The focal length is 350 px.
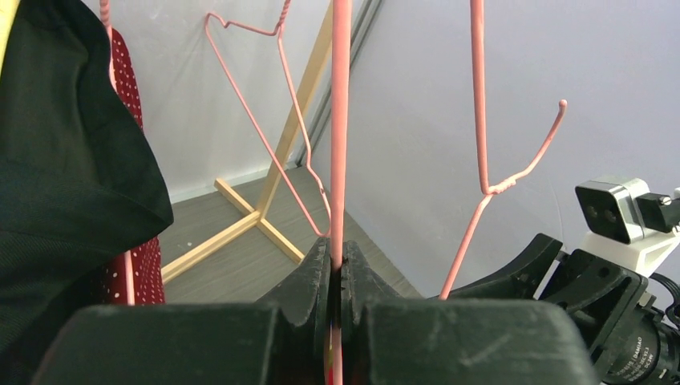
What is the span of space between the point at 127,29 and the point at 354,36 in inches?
17.91

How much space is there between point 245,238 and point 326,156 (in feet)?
1.09

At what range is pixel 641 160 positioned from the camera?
522mm

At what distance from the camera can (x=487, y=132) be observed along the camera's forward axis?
2.162 feet

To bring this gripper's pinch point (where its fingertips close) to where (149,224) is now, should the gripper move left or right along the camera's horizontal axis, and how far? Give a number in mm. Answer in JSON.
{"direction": "left", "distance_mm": 118}

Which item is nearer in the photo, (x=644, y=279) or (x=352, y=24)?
(x=644, y=279)

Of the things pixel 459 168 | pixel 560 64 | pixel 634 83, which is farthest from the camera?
pixel 459 168

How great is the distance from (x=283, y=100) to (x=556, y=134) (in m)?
0.55

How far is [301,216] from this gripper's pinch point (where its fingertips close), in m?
0.70

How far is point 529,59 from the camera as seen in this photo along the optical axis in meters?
0.58

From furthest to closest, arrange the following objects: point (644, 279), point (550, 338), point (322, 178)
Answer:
point (322, 178), point (644, 279), point (550, 338)

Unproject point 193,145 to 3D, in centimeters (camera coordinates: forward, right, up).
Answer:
(68.8, -29.1, 9.8)

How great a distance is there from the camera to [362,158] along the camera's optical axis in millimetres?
873

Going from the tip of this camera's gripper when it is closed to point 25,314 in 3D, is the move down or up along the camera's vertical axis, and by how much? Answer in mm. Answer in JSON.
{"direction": "down", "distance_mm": 39}

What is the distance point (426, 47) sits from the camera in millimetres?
690

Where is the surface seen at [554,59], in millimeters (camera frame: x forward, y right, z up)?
(559, 350, 220)

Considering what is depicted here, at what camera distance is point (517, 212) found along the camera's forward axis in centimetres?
66.4

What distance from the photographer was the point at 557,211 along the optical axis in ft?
2.02

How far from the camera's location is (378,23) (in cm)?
74.2

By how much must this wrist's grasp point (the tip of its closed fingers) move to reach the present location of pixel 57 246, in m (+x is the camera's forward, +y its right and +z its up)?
(0.024, -0.140, -0.008)

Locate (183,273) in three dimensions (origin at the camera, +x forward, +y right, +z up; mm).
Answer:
(633, -288, -145)

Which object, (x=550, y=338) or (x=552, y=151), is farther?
(x=552, y=151)

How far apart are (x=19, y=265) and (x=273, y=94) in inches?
24.96

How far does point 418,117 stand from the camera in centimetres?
74.5

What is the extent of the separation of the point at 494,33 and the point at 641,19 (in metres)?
0.20

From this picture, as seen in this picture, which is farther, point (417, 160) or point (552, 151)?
point (417, 160)

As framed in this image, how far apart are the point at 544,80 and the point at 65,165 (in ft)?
2.14
